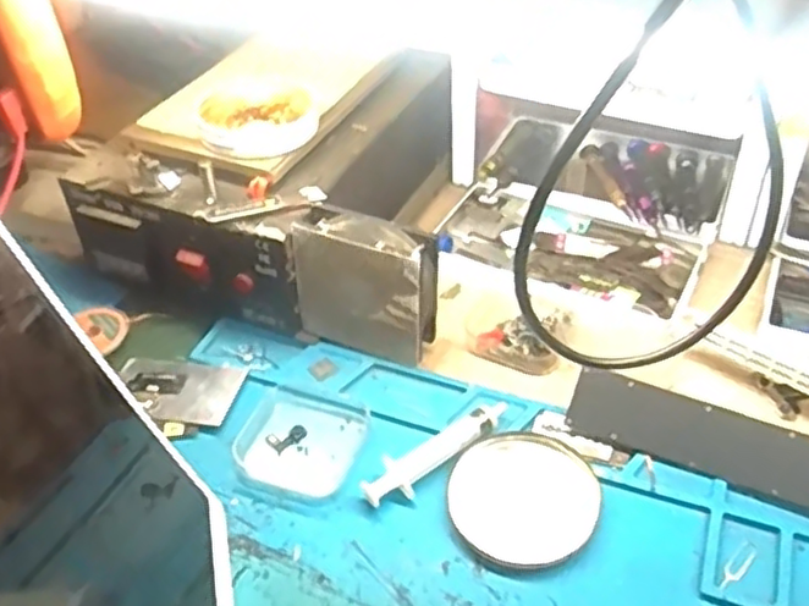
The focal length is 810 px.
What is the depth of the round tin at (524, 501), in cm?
41.3
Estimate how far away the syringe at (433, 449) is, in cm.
43.4
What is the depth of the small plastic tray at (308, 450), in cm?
44.9
